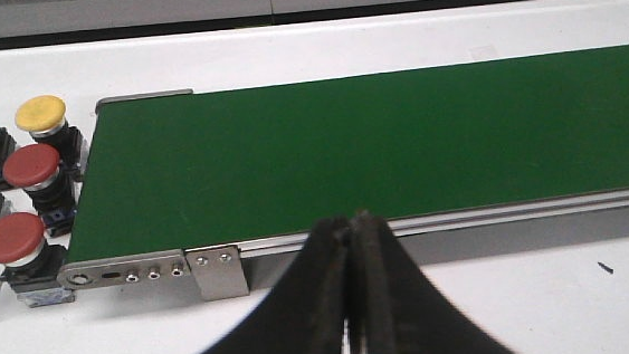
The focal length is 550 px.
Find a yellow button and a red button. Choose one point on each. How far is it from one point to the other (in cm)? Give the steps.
Yellow button: at (40, 114), depth ≈ 43.8 cm
Red button: at (16, 233), depth ≈ 36.3 cm
Gap in the image plane ≈ 8.4 cm
Depth gap = 43.8 - 36.3 = 7.5 cm
Distance = √(gap in the image plane² + depth gap²) = √(8.4² + 7.5²) = 11.3 cm
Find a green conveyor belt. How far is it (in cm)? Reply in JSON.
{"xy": [225, 166], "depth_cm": 40.7}
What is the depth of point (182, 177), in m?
0.401
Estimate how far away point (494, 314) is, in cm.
40.0
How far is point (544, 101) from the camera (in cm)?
44.8
